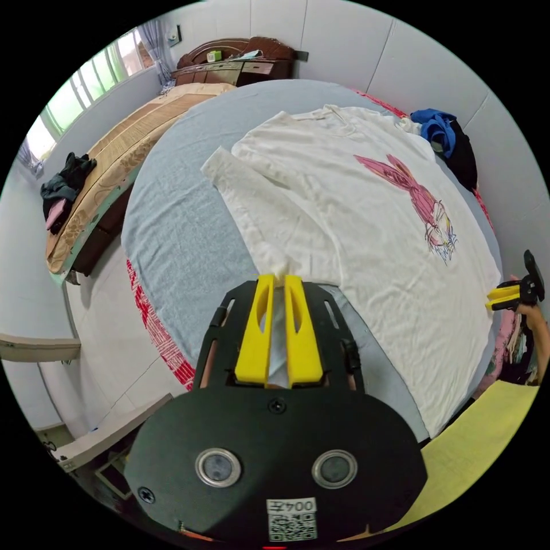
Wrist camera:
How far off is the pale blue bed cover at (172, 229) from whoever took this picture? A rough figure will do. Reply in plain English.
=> From the lens, the pale blue bed cover at (172, 229) is about 0.23 metres away.
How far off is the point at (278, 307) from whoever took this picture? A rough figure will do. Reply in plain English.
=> From the lens, the point at (278, 307) is about 0.21 metres away.
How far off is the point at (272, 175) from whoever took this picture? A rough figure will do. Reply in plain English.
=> From the lens, the point at (272, 175) is about 0.25 metres away.
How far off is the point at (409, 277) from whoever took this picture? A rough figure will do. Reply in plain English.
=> From the lens, the point at (409, 277) is about 0.24 metres away.
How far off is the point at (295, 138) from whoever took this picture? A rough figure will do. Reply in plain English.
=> From the lens, the point at (295, 138) is about 0.28 metres away.
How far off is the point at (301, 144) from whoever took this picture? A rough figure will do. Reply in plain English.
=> From the lens, the point at (301, 144) is about 0.28 metres away.
